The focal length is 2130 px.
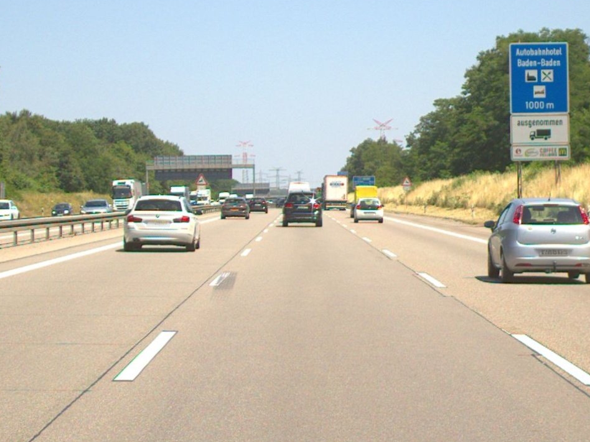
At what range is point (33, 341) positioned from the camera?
2157 centimetres

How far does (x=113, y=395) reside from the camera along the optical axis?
16.0 meters

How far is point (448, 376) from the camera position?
17.8 meters

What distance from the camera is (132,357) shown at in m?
19.7

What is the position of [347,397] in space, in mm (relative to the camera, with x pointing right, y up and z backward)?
(392, -1310, -15928)

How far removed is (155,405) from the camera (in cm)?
1528

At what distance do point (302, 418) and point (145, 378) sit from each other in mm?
3489

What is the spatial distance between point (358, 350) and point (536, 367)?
236 centimetres

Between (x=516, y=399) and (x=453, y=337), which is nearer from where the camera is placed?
(x=516, y=399)

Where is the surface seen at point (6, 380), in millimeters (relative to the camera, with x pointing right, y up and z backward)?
(-2305, -1269, -17086)

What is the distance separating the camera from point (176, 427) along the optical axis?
13.9 m

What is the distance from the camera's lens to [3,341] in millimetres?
21373

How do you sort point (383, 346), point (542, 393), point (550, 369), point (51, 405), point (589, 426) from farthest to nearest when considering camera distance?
point (383, 346) → point (550, 369) → point (542, 393) → point (51, 405) → point (589, 426)

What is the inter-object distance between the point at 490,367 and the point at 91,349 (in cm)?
419

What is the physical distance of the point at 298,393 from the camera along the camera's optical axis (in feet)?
53.5

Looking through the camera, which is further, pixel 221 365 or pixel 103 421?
pixel 221 365

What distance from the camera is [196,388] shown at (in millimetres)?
16635

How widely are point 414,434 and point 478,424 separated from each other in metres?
0.81

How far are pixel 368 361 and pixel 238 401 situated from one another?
394 cm

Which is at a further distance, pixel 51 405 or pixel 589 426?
pixel 51 405

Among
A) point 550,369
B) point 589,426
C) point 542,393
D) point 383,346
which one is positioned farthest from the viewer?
point 383,346

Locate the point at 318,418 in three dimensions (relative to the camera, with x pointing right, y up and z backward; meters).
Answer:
(0.16, -1.33, -14.46)

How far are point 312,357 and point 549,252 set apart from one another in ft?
51.6
